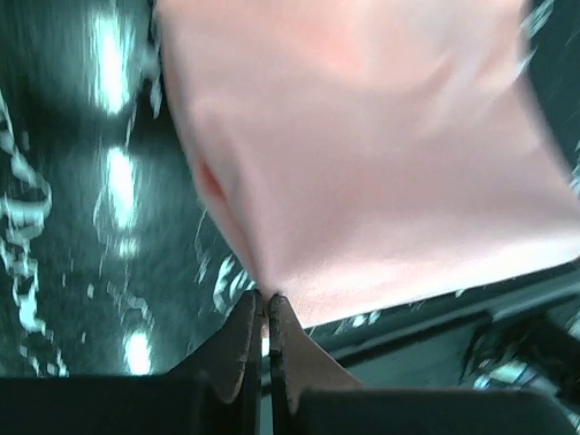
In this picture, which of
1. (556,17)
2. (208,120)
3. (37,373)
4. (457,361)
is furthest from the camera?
(457,361)

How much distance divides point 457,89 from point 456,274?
12.9 centimetres

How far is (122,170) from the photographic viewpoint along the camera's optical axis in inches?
8.51

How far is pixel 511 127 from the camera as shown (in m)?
0.28

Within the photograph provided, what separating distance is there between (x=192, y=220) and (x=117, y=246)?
42mm

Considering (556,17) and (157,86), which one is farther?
(556,17)

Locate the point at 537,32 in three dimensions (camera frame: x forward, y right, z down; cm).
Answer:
(32.9, 17.5, -13.0)

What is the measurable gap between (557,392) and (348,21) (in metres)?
0.43

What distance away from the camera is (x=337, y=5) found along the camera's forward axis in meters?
0.23

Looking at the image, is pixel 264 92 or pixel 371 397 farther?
pixel 264 92

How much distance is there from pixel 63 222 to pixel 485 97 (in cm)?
25.2

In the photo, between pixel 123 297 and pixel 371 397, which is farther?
pixel 123 297

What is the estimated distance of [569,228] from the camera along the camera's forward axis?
0.782 ft

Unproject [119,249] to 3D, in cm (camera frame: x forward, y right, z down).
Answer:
(23.1, -9.0, 1.7)

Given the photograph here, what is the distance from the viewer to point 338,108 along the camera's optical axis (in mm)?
234

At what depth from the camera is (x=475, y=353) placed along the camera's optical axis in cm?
47.7

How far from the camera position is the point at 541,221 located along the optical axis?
0.23 m

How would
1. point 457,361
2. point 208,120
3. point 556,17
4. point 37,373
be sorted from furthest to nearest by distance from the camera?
point 457,361
point 556,17
point 37,373
point 208,120

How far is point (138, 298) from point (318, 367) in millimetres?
190

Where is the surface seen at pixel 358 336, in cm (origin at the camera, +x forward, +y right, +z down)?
(37.1, 5.7, 9.9)

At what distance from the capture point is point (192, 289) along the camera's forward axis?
0.27 metres

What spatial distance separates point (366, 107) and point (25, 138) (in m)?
0.17

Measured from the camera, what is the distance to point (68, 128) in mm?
197
